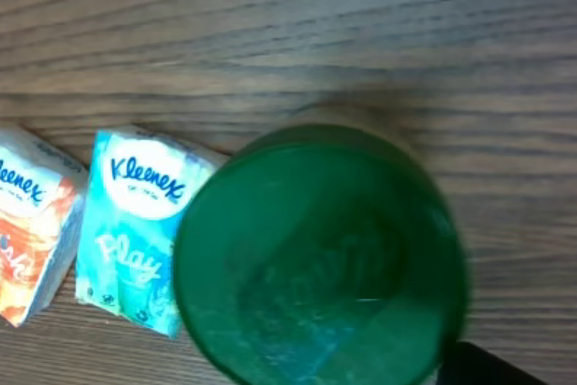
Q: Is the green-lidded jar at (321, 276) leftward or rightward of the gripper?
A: right
